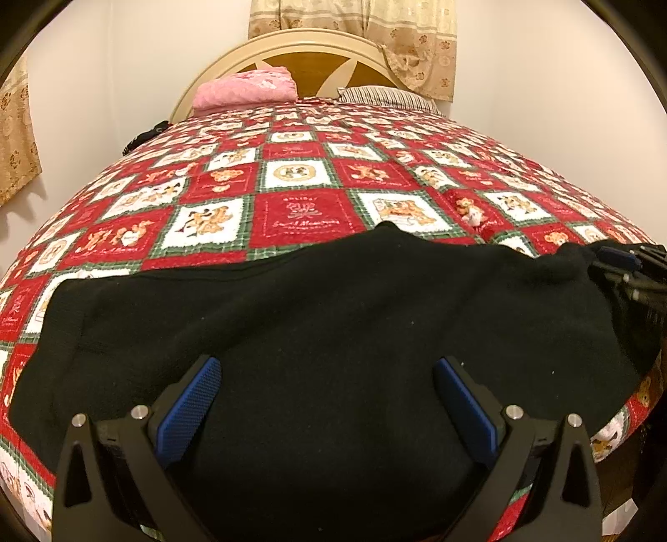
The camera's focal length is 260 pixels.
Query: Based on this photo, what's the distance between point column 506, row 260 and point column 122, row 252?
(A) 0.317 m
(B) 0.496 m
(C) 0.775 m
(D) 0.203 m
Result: A
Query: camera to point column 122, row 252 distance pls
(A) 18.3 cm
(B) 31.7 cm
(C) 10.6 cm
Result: A
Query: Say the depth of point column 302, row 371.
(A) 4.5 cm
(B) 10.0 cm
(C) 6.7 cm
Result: B
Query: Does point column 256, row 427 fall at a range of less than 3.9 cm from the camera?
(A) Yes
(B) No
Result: B
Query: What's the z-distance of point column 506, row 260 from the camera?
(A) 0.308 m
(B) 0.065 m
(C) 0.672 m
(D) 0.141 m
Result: D
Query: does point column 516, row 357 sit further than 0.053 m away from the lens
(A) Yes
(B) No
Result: A
